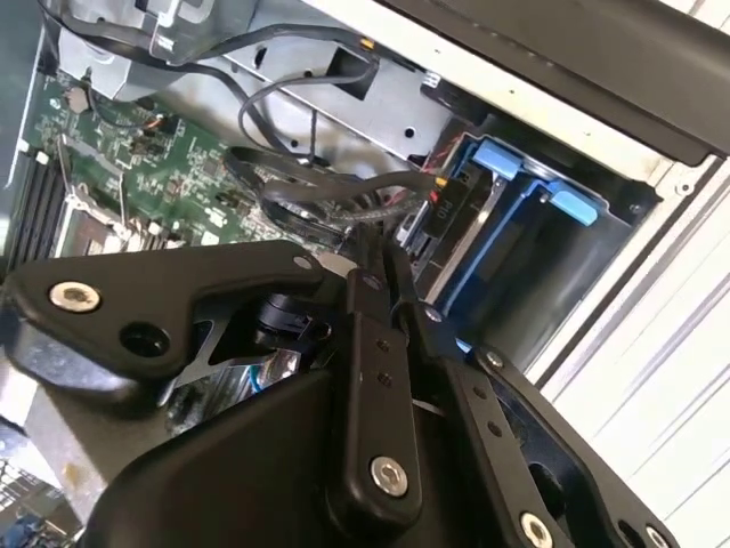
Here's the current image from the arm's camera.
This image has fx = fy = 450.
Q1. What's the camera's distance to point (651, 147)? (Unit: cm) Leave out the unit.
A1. 13.9

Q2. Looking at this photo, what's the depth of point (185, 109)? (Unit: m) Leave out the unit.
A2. 0.353

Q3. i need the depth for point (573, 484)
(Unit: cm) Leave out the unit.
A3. 9.0

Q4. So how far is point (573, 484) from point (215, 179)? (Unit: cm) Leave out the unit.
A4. 32.3

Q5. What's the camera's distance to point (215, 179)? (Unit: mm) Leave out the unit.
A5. 348

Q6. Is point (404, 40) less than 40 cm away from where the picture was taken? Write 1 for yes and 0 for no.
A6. 1

